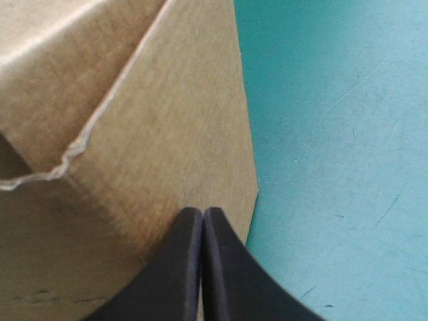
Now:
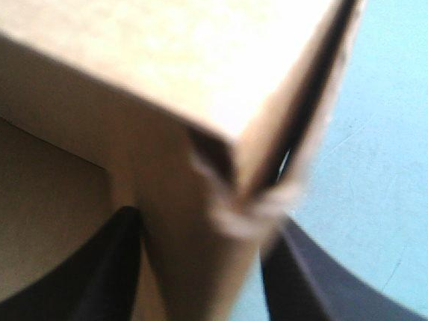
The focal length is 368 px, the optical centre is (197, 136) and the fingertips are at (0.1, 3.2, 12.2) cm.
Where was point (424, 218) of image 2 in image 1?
out of view
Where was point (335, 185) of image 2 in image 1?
[338, 133]
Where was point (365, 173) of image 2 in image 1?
[370, 118]
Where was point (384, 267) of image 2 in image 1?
[382, 202]
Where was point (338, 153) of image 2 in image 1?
[344, 103]
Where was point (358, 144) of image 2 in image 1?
[364, 92]
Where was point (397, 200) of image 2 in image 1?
[400, 140]
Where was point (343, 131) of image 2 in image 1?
[349, 81]
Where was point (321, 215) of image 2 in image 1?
[322, 162]
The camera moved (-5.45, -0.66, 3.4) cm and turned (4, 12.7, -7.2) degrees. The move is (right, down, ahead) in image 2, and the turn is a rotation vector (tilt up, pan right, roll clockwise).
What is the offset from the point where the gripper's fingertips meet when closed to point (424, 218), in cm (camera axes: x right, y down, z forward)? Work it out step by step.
Same point in image 1: out of view, so can't triangulate
Depth by eye ≈ 24.3 cm
Right of the camera ≈ 14.8 cm
Down from the camera ≈ 5.4 cm
Offset = (right, down, depth) - fingertips = (14.8, 5.4, 24.3) - (0.1, 3.2, 12.2) = (14.7, 2.2, 12.1) cm
Is that point where the fingertips would close? no
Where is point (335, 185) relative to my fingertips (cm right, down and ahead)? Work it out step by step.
Same point in image 1: (338, 133)
Lens distortion: small
With the camera's turn undone = (338, 133) rotated by (-4, -12.7, 7.2) degrees = (249, 170)
Parallax in x = 249 - 335 = -86 px
Pixels from centre = 249 - 197 = 52 px
Depth = (focal length * move right - pixels from centre * move ahead) / parallax = (368 * (-5.45) - 52 * 3.4) / (-86) = (-2005.6 - 176.8) / (-86) = -2182.4 / (-86) = 25.4 cm
Right of the camera = (x - centre x) * depth / focal length = (335 - 197) * 25.4 / 368 = 9.5 cm
Down from the camera = (y - centre y) * depth / focal length = (185 - 136) * 25.4 / 368 = 3.4 cm
Offset = (right, down, depth) - fingertips = (9.5, 3.4, 25.4) - (0.1, 3.2, 12.2) = (9.4, 0.2, 13.2) cm
Is that point where the fingertips would close? no
